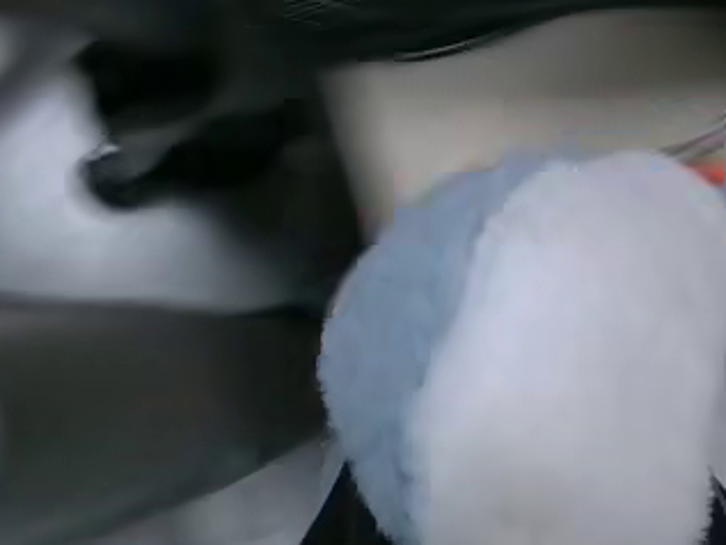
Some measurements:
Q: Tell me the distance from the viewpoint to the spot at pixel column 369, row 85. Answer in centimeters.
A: 15.8 cm
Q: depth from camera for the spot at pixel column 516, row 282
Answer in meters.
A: 0.066 m
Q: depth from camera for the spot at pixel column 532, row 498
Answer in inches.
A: 2.4 in
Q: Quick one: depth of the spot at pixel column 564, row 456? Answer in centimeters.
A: 6.2 cm
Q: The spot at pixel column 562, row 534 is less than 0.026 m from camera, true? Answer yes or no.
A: no
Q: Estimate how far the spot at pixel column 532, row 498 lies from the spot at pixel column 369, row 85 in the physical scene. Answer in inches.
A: 4.3 in
